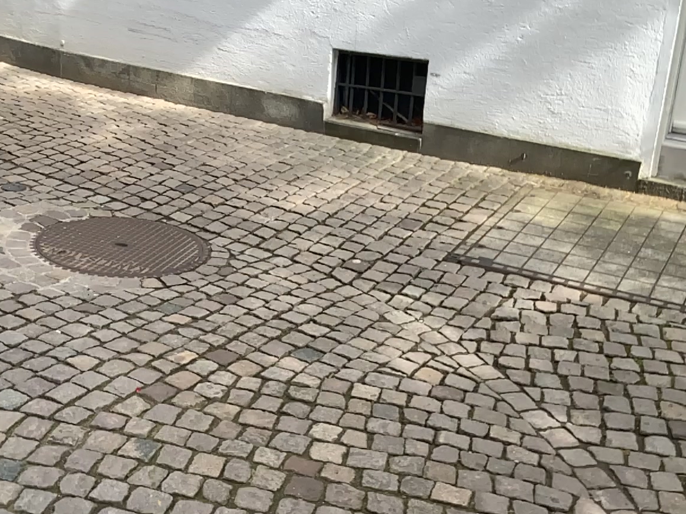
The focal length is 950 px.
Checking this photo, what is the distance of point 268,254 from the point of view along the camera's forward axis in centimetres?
399

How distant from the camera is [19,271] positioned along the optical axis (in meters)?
3.54

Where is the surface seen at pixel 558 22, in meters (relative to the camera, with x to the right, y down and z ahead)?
(1.09, -1.19, 4.84)

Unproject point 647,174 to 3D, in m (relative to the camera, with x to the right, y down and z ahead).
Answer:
(1.55, -0.42, 4.89)

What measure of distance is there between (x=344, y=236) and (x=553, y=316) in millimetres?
1072

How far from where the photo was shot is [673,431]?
9.40 ft

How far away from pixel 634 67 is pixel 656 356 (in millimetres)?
1962

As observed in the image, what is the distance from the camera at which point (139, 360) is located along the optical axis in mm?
2971

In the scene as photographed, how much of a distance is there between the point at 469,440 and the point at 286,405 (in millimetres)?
542

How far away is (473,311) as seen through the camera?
11.8 feet

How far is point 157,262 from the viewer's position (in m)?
3.79

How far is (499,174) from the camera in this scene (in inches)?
197

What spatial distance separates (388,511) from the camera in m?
2.36

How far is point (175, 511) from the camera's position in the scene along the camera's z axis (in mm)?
2271

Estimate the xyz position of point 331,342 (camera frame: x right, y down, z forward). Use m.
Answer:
(-0.04, 0.30, 3.25)
